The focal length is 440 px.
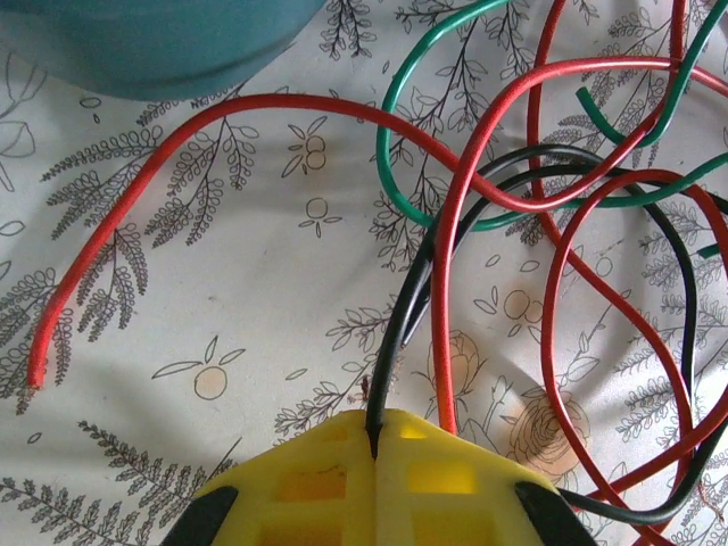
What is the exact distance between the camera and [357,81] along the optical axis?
0.119 metres

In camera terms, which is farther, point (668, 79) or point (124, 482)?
point (668, 79)

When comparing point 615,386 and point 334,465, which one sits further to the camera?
point 615,386

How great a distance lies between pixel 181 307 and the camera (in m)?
0.109

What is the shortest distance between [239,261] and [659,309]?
0.130m

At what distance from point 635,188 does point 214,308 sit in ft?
0.411

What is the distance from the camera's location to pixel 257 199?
0.113 metres

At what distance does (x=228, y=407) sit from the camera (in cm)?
11.2

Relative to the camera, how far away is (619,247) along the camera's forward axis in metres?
0.138

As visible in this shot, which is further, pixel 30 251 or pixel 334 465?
pixel 30 251

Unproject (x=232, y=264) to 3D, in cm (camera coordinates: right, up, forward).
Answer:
(-3.4, 0.2, 11.2)

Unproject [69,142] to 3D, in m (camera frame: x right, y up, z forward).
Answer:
(-0.070, 0.031, 0.104)

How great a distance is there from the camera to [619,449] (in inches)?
5.43

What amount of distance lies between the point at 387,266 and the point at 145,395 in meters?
0.069

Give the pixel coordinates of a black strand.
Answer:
[389, 353]

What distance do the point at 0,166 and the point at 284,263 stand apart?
0.068 m

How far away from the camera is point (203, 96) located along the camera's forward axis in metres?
0.110

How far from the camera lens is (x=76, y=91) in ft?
0.341
